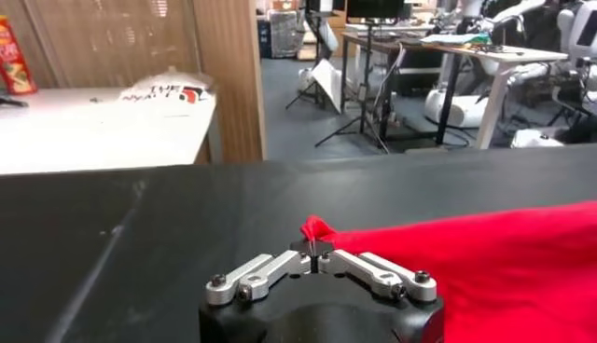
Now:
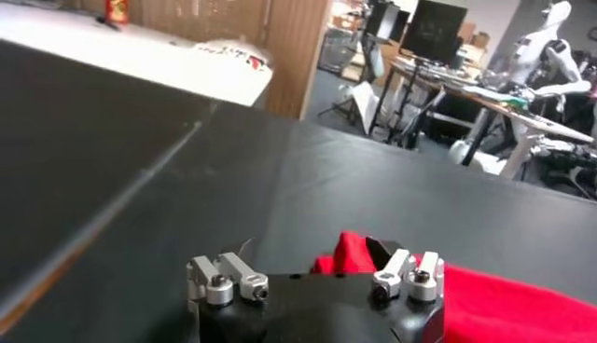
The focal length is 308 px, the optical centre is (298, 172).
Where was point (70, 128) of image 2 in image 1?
out of view
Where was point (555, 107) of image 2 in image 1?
[515, 28]
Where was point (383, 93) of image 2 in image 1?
[344, 64]
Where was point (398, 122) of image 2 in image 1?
[367, 92]
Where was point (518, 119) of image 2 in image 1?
[486, 57]
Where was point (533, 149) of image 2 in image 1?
[509, 81]
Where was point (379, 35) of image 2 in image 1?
[322, 9]
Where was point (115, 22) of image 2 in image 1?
[20, 96]
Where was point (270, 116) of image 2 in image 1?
[217, 168]
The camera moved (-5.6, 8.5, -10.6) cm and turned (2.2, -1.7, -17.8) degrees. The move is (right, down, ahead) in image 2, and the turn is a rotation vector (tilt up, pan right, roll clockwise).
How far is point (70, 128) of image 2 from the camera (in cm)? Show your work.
In image 1: out of view, so can't triangulate
Depth: about 37.7 cm
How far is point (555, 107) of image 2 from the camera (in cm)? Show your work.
In image 1: (515, 28)
Lens distortion: small
Corrected for the turn = (515, 28) rotated by (-2.2, 1.7, 17.8) degrees = (558, 114)
Shift in y = 114 - 107 = 7 px, too small to triangulate
Depth: about 267.6 cm
